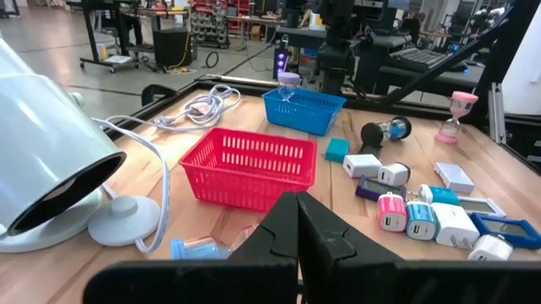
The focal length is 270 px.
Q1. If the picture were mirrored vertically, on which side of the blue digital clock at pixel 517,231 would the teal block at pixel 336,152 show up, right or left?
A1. Left

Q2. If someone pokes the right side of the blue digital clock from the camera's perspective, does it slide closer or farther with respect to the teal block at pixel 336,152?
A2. Closer

